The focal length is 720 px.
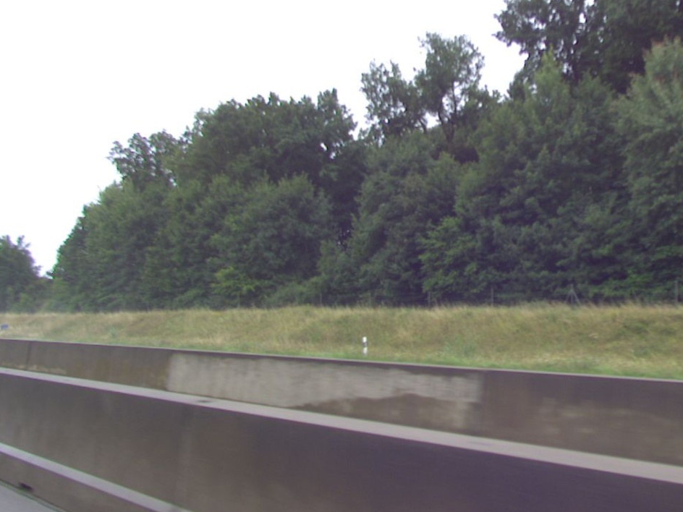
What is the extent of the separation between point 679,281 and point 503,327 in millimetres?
10993

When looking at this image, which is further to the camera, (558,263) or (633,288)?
(558,263)

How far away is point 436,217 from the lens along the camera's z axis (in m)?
53.5

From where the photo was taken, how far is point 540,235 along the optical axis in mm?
43115

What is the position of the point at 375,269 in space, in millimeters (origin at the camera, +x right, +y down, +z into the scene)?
(2854, 1050, 58579)

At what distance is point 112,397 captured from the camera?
12.3m

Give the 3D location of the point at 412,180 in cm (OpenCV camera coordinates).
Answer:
(569, -577, 5705)

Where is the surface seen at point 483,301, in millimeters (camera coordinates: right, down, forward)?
(9537, 2917, 47550)

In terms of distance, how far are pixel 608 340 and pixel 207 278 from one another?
173ft

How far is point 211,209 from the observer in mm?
77922

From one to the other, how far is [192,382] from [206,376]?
0.34 m

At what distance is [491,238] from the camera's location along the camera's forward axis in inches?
1875

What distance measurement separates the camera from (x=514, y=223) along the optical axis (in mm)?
47861

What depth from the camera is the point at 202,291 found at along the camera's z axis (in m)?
76.8

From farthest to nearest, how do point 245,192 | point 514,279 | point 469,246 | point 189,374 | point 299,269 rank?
point 245,192, point 299,269, point 469,246, point 514,279, point 189,374

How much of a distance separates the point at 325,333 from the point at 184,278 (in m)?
39.8

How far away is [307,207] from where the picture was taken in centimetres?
7095

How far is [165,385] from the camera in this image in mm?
11171

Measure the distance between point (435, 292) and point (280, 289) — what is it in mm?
22426

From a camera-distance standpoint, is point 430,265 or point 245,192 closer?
point 430,265

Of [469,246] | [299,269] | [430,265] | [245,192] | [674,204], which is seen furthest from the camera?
[245,192]

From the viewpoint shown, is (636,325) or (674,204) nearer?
(636,325)

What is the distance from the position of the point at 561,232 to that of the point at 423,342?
12.4 metres
